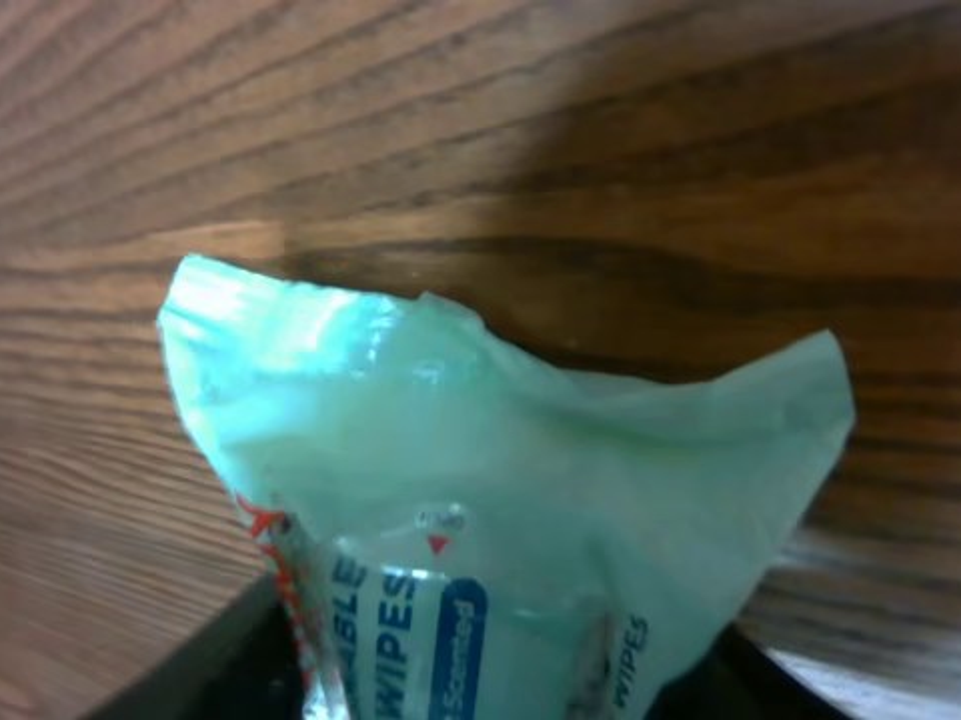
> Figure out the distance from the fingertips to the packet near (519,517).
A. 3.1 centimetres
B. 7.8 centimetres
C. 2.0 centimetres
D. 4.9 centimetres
C. 2.0 centimetres
